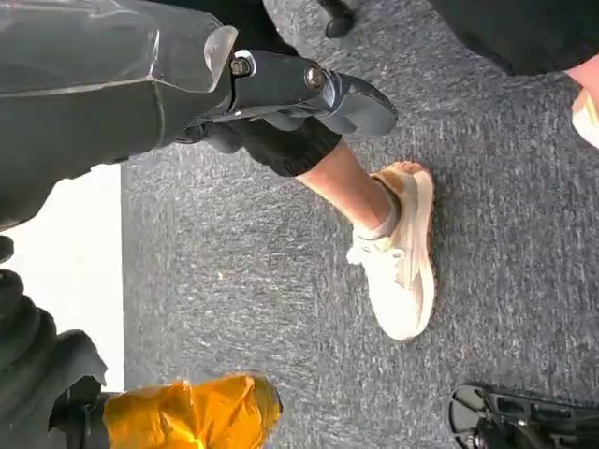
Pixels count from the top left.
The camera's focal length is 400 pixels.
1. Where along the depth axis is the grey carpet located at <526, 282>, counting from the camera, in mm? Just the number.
492
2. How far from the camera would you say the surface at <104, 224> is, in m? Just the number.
1.122
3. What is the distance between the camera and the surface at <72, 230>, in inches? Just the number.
41.6
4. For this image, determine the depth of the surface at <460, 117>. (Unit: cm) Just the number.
54.5
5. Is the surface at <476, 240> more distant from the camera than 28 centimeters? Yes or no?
yes
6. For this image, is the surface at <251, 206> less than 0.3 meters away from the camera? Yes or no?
no
